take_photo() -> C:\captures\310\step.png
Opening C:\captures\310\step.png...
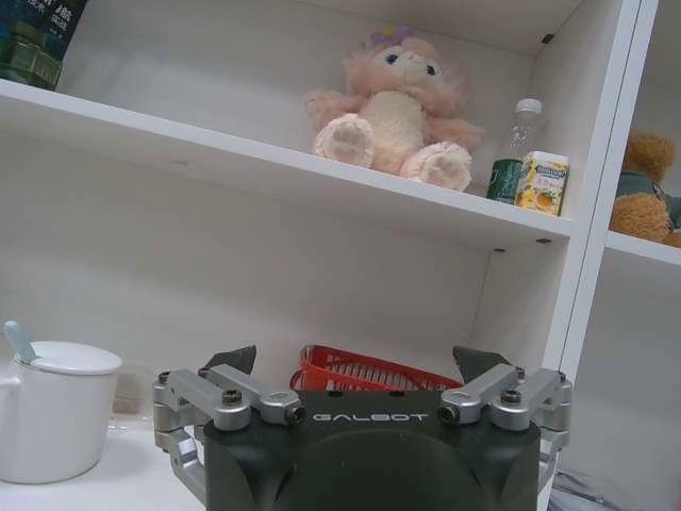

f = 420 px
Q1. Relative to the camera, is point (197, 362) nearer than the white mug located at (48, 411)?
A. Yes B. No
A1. B

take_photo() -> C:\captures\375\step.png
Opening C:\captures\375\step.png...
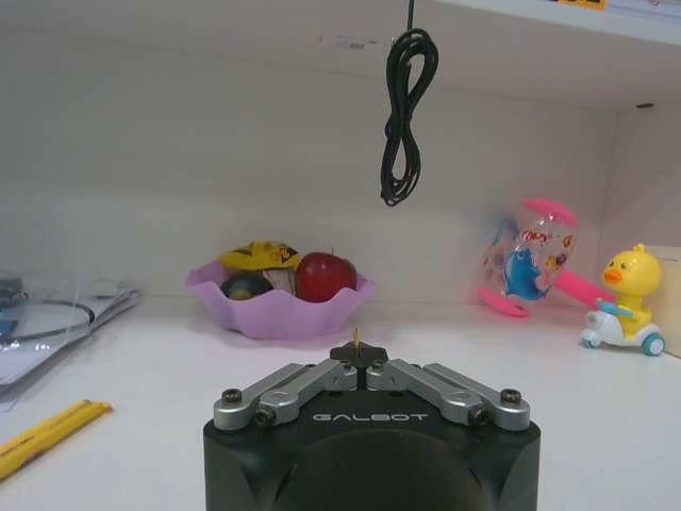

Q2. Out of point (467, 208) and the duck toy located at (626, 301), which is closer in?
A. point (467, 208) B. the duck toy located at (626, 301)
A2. B

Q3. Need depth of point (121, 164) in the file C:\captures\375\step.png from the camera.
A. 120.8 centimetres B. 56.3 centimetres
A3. B

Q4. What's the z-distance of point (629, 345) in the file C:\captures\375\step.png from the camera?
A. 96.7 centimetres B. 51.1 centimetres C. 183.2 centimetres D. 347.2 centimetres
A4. B

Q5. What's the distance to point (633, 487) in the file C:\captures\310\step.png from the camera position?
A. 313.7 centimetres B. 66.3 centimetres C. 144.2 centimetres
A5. B

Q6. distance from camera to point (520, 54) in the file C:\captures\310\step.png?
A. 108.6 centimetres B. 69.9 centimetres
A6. B

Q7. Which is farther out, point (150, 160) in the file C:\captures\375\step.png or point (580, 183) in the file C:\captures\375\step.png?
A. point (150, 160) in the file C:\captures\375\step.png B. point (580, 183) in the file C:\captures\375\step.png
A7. B

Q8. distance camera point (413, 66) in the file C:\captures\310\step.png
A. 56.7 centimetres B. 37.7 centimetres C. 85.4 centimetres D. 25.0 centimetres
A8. A

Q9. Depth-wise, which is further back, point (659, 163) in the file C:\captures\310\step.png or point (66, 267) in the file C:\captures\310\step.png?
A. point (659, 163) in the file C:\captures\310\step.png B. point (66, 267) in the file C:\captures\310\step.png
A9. B

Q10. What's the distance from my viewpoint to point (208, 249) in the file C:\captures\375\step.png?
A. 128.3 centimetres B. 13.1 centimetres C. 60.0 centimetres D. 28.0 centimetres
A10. C

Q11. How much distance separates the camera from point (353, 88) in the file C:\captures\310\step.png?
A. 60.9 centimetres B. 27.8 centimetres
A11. A

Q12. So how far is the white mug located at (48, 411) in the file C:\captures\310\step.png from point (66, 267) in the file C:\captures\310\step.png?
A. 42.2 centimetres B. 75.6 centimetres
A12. A

